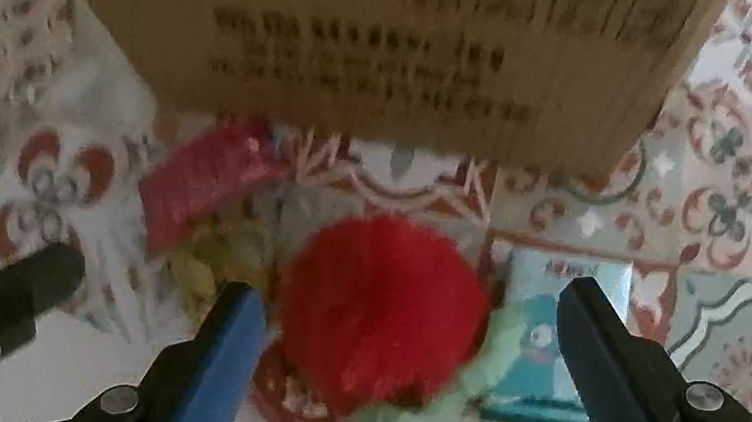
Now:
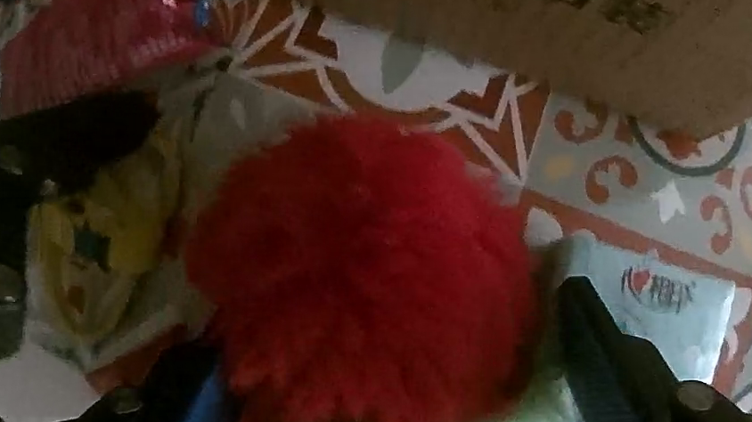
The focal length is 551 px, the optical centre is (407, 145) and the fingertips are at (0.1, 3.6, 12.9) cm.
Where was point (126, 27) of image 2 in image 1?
[232, 163]
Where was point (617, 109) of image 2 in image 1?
[544, 169]
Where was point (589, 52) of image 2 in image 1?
[506, 138]
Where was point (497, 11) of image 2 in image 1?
[447, 125]
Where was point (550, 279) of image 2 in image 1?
[503, 276]
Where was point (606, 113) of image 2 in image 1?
[538, 172]
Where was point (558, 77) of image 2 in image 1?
[501, 155]
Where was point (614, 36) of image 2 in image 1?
[514, 127]
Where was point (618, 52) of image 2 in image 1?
[522, 135]
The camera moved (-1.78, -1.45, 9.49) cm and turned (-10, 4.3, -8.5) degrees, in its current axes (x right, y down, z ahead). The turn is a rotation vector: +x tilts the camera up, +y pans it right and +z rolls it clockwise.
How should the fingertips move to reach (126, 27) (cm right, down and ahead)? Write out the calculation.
Match in image 1: (232, 163)
Lens distortion: too large to triangulate
Depth by eye ≈ 12.2 cm
Right of the camera ≈ -7.0 cm
Down from the camera ≈ -3.0 cm
Offset = (right, down, depth) − fingertips = (-7.0, -3.0, 12.2) − (0.1, 3.6, 12.9) = (-7.1, -6.6, -0.7) cm
Between the fingers? no
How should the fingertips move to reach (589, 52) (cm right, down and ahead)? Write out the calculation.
Match in image 1: (506, 138)
Lens distortion: small
Corrected for the turn = (506, 138) rotated by (10, -4.3, 8.5) degrees = (472, 53)
Parallax in x = 472 − 589 = -117 px
Pixels from centre = 472 − 407 = 65 px
Depth = (focal length × move right − pixels from centre × move ahead) / parallax = (551 × (-1.78) − 65 × 9.49) / (-117) = (-980.78 − 616.85) / (-117) = -1597.63 / (-117) = 13.7 cm
Right of the camera ≈ 4.7 cm
Down from the camera ≈ -2.4 cm
Offset = (right, down, depth) − fingertips = (4.7, -2.4, 13.7) − (0.1, 3.6, 12.9) = (4.6, -6.0, 0.8) cm
Between the fingers? no
